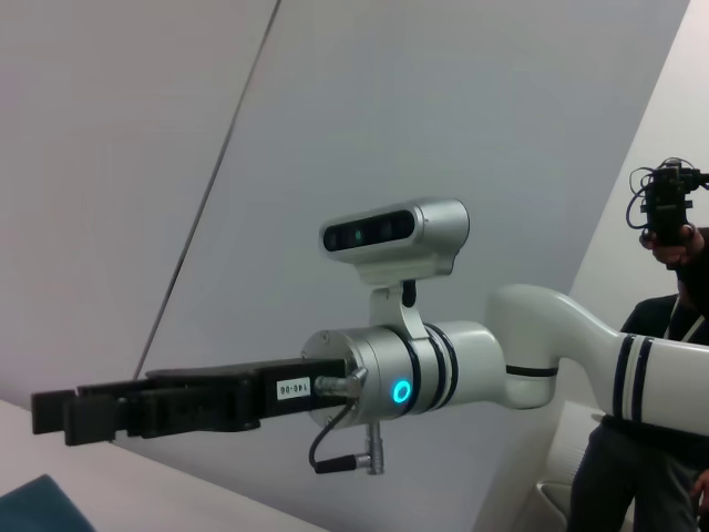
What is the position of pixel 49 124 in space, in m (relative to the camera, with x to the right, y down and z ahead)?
(-0.302, -0.148, 0.691)

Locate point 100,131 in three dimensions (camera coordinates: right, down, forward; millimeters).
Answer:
(-250, -141, 691)

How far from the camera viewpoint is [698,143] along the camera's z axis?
2602 millimetres

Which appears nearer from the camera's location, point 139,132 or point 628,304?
point 139,132

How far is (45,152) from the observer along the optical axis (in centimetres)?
69.3

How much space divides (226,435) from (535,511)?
9.019ft

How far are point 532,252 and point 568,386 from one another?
269.1 centimetres

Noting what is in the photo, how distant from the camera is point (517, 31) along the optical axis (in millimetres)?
677

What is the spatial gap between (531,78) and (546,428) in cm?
272.2

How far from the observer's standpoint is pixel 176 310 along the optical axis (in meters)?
0.70

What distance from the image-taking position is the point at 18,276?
70.1cm

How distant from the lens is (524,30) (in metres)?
0.68

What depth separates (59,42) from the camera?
0.69m

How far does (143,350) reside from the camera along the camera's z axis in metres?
0.70

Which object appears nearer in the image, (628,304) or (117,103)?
(117,103)

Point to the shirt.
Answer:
(39, 504)

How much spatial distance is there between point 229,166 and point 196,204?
0.05 m
